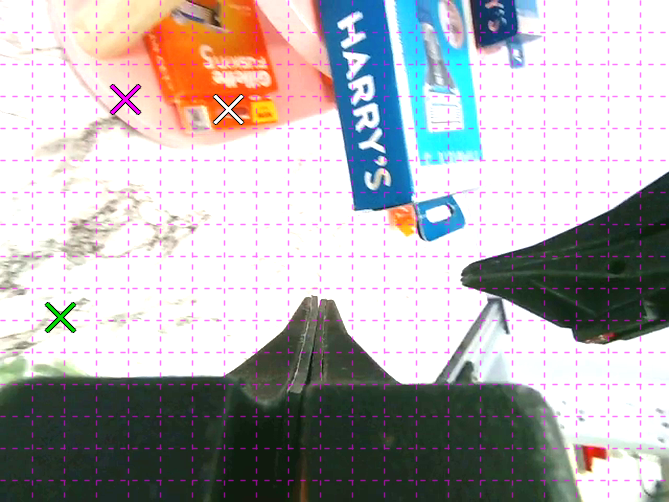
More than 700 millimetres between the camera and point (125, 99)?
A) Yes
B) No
B)
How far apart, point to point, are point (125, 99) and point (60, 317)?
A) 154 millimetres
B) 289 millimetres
A)
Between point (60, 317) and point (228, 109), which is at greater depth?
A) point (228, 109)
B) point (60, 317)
A)
